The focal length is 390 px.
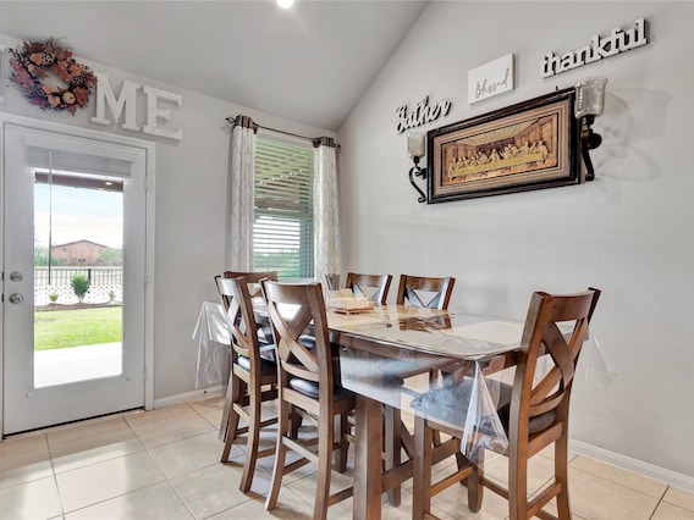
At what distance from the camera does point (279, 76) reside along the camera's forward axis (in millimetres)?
3487

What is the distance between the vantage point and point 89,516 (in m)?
1.83

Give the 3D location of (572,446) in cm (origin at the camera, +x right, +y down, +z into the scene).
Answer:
(144, 119, 241)

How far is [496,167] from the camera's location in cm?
274

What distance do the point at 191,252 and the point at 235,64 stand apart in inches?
63.9

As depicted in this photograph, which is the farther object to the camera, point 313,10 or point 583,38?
point 313,10

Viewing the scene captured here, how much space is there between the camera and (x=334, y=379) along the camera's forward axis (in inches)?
69.4

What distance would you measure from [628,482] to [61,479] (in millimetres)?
3072

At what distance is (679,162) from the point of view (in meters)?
1.98

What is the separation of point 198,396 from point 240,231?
4.79 ft

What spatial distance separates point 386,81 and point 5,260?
10.8 feet

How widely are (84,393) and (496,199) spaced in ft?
10.9

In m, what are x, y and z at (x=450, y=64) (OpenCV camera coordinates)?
(0.84, -1.59, 3.10)

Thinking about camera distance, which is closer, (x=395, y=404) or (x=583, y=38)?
(x=395, y=404)

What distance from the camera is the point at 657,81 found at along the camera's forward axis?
205 cm

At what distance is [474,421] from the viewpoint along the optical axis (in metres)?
1.19

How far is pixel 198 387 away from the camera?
333 cm

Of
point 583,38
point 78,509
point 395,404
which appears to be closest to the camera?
point 395,404

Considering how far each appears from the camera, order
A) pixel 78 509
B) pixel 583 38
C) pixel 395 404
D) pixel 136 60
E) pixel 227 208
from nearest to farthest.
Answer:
pixel 395 404 < pixel 78 509 < pixel 583 38 < pixel 136 60 < pixel 227 208

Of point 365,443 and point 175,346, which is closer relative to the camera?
point 365,443

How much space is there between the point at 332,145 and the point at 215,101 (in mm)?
1208

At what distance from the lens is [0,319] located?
8.50 feet

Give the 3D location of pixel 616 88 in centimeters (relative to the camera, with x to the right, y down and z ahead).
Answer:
(157, -100, 219)
